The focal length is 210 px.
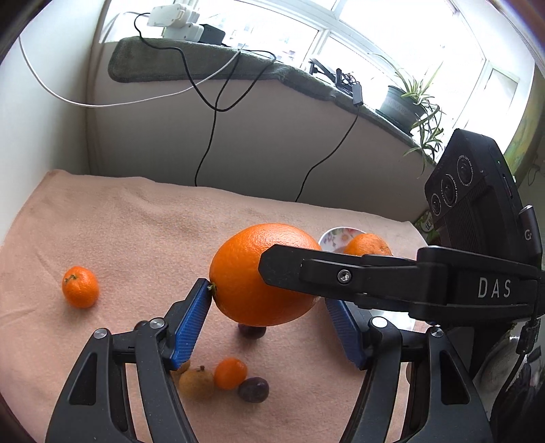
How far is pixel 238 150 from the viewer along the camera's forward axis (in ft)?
1.26

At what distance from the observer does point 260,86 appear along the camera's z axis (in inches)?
11.89

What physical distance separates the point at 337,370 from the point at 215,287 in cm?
16.2

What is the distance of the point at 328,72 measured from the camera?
51.7 centimetres

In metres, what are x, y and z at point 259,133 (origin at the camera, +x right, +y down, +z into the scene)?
(-0.016, -0.176, 0.369)

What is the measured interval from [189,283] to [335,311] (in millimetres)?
140

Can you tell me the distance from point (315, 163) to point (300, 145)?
60 mm

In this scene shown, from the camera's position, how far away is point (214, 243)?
22.6cm

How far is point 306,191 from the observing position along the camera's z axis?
19.74 inches

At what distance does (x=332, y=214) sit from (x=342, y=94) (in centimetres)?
24.7

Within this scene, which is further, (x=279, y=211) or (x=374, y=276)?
(x=279, y=211)

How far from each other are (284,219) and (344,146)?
0.27 m

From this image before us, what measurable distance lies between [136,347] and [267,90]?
0.38 m

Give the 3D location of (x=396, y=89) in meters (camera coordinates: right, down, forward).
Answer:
(0.376, -0.401, 0.429)

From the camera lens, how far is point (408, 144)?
1.515 ft

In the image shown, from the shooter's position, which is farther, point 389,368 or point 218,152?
point 218,152

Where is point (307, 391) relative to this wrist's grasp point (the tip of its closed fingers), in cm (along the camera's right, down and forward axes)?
(3.6, 11.6, 1.4)

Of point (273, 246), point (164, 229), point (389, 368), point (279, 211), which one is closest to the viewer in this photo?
point (389, 368)

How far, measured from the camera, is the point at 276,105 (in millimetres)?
335

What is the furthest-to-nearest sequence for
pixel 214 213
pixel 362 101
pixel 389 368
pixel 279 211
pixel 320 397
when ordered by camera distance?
pixel 362 101
pixel 279 211
pixel 214 213
pixel 320 397
pixel 389 368

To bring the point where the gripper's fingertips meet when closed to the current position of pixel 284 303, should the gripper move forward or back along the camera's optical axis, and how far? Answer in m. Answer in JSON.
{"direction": "back", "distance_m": 0.031}

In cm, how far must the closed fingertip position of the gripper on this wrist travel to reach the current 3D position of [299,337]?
9.8

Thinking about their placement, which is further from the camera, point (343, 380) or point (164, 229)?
point (164, 229)

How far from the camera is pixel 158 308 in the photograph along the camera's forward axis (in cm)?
15.6

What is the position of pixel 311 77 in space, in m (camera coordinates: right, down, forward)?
(0.081, -0.280, 0.313)

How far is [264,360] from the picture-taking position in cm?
15.9

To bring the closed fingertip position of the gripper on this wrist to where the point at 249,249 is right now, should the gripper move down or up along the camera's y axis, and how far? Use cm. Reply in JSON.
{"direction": "up", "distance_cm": 2.3}
